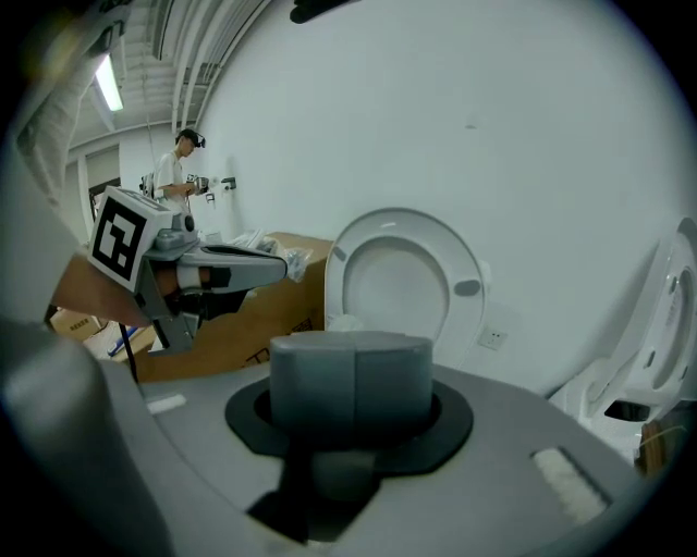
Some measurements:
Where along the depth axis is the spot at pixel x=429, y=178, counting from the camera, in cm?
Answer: about 39.0 centimeters
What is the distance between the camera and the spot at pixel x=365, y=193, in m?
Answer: about 0.529 meters
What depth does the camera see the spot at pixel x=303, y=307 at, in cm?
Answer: about 52.3 centimeters
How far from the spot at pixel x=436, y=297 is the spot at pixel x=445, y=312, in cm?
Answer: about 3.3 centimeters
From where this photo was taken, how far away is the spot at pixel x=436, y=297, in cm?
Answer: about 27.8 centimeters
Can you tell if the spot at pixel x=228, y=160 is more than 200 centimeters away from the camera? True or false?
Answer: false
